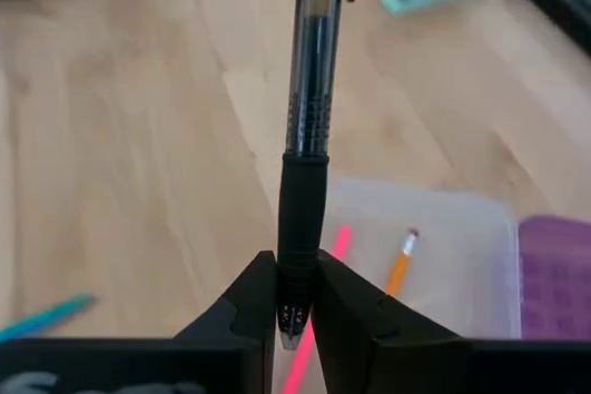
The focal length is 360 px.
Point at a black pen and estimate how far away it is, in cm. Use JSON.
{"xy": [303, 122], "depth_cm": 8.4}
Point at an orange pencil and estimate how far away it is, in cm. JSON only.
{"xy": [400, 265], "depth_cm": 23.9}
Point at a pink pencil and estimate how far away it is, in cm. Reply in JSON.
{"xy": [342, 243], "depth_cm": 24.8}
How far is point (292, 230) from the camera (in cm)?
8.9
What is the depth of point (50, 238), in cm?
27.0
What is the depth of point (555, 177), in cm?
26.0
